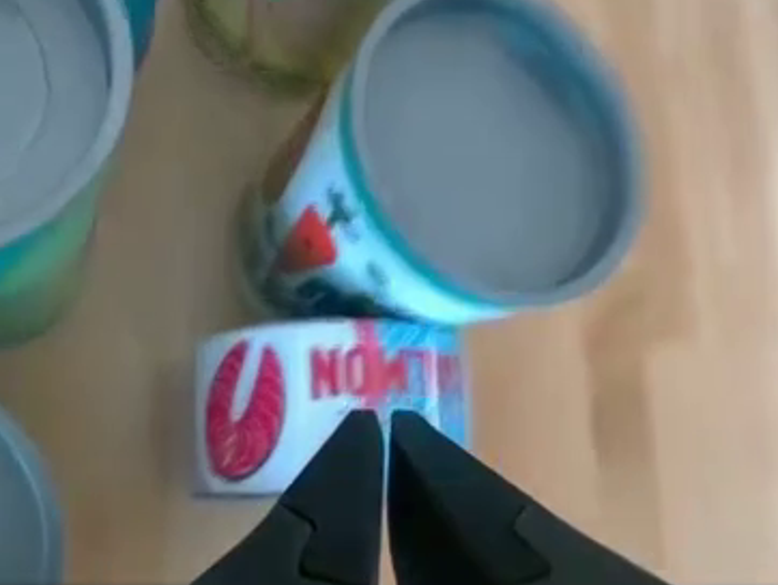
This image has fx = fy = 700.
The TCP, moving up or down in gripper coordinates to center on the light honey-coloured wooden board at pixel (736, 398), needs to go 6 inches down.
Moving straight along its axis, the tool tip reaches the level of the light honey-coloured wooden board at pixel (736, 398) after 12 inches.
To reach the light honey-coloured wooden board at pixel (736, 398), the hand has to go right.
